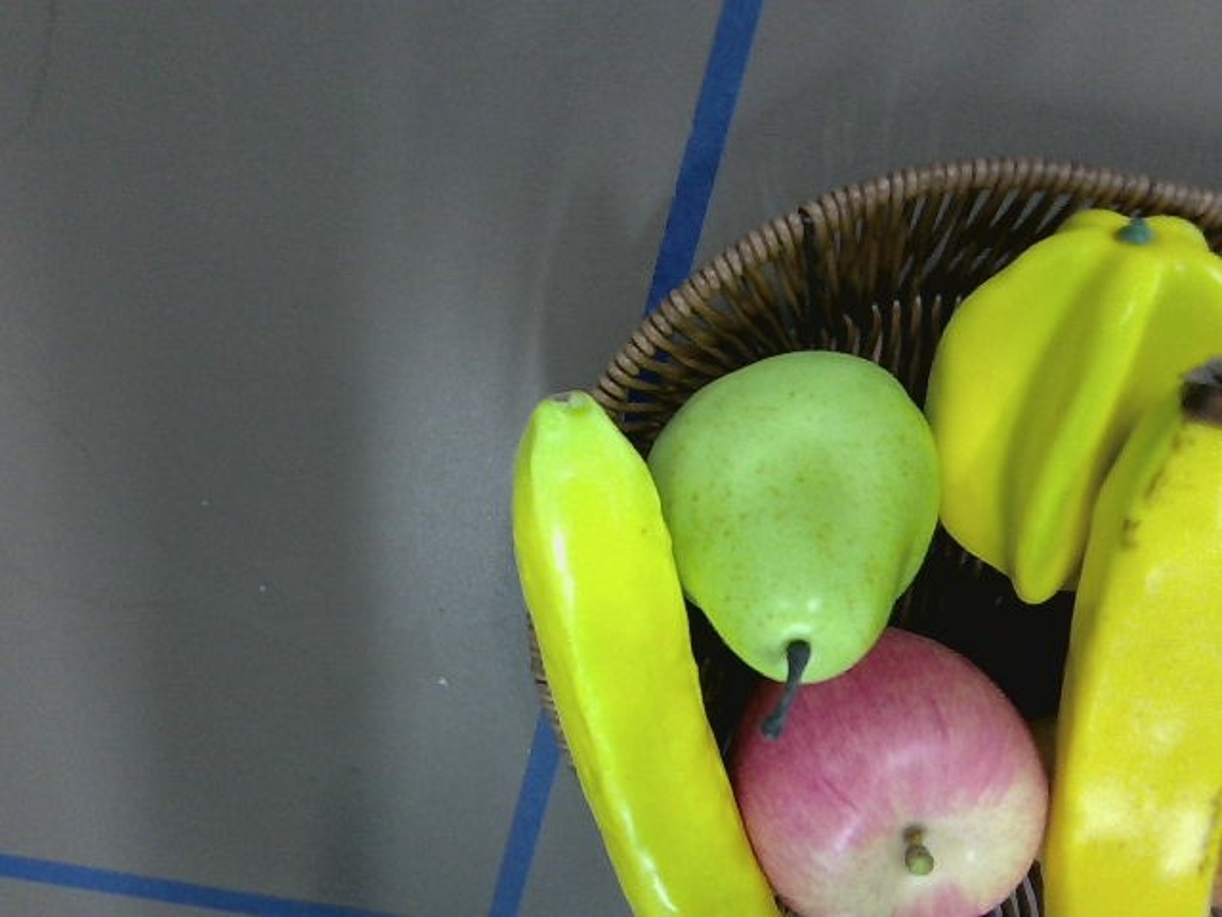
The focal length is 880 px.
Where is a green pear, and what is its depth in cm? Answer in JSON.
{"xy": [793, 507], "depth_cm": 18.9}
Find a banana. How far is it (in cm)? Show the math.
Location: (611, 669)
Opposite edges: (546, 692), (691, 649)
Apparent size = √((691 − 546)² + (692 − 649)²) = 151 px
True size ≈ 3.6 cm
Depth = focal length × true size / apparent size = 880 × 3.6 / 151 = 21.0 cm
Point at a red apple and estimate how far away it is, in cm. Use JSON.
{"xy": [898, 782], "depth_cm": 20.9}
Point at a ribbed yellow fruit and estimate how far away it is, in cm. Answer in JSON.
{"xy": [1060, 402], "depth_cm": 18.6}
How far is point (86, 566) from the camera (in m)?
0.268
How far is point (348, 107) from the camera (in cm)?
22.9
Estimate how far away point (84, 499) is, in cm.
26.1
